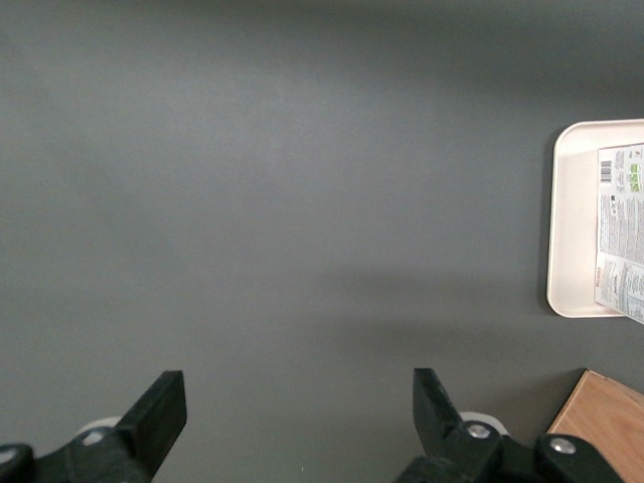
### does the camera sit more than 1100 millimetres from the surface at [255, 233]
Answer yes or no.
No.

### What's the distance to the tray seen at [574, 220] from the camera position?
~533 millimetres.

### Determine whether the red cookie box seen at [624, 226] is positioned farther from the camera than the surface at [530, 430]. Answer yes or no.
No.

